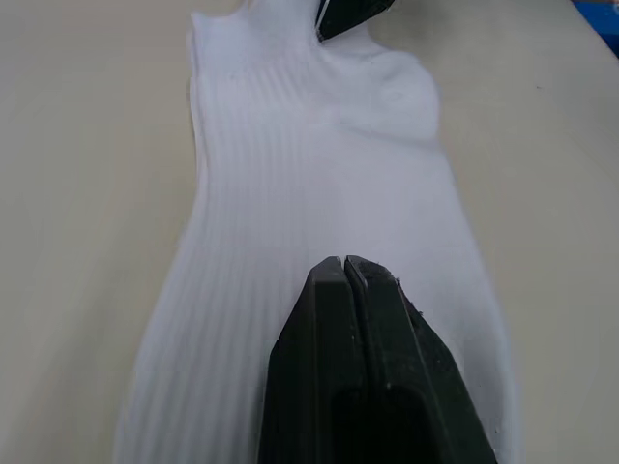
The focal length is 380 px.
What's the range from the camera to the spot at pixel (321, 127) (m)?
=> 0.135 m
What's the range from the camera to the spot at pixel (306, 213) (m)?
=> 0.111 m
What's the range from the camera to the spot at pixel (234, 83) (m)?
=> 0.161 m
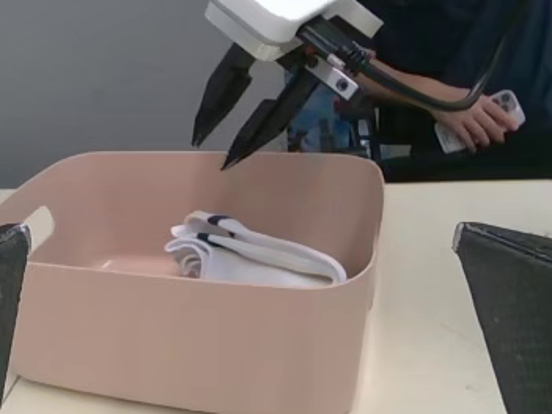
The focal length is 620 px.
What's the range from the camera to the spot at pixel (169, 189) (m)?
=> 0.465 m
What's the range from the camera to the spot at pixel (143, 249) (m)?
=> 0.493 m
What's the range from the camera to the spot at pixel (546, 99) (m)?
=> 1.122 m
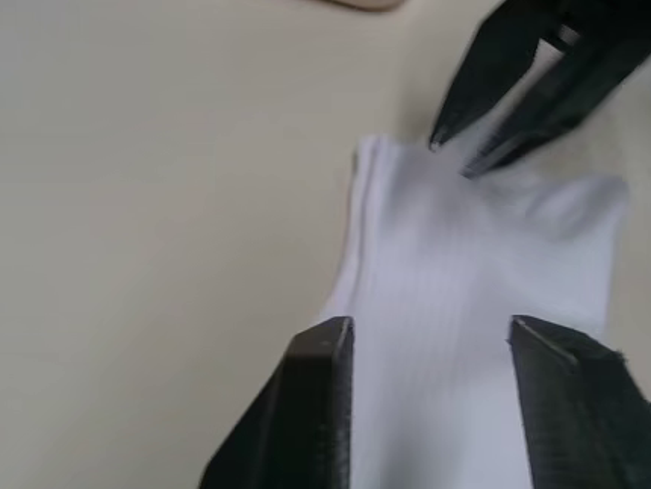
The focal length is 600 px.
What's the range from the camera to the spot at pixel (491, 233) (m)?
=> 0.225 m
What's the range from the camera to the spot at pixel (341, 206) (m)?
=> 0.233 m
What's the range from the camera to the spot at pixel (545, 482) (m)?
=> 0.075 m
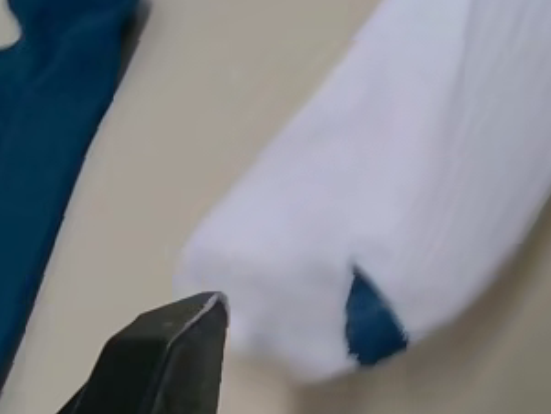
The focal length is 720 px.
What's the range from the camera to the spot at pixel (50, 195) (m)?
=> 0.254 m
What's the range from the camera to the spot at pixel (341, 253) (m)?
=> 0.118 m
What's the range from the camera to the spot at pixel (13, 196) (m)?
=> 0.264 m
